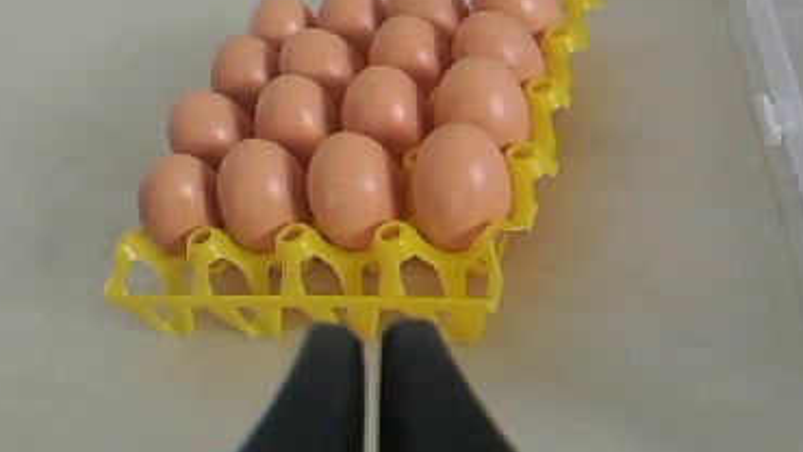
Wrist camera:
Moving the brown egg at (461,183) over to the yellow tray at (248,287) requires a horizontal shift in the frame to the left.
The way the yellow tray at (248,287) must go, vertically in the frame, to land at the brown egg is up.
